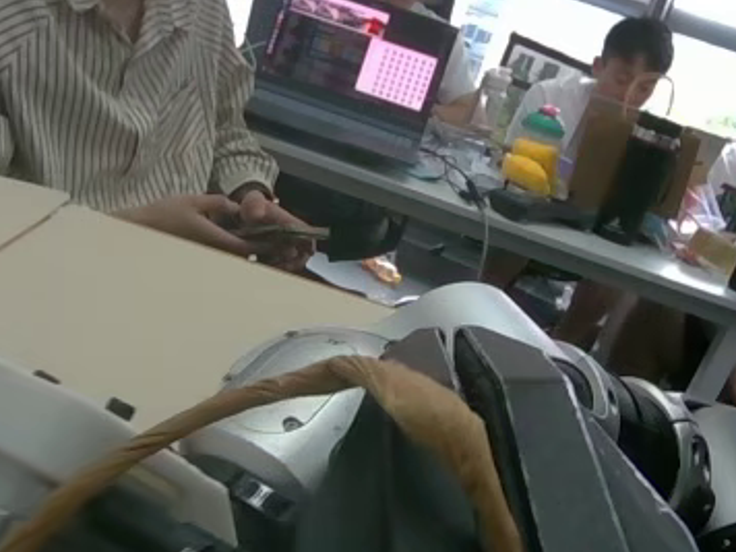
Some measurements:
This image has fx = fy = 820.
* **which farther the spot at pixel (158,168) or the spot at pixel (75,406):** The spot at pixel (158,168)
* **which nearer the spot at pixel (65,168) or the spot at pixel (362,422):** The spot at pixel (362,422)
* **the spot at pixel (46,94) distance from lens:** 962 millimetres
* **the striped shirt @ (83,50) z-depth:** 964 millimetres
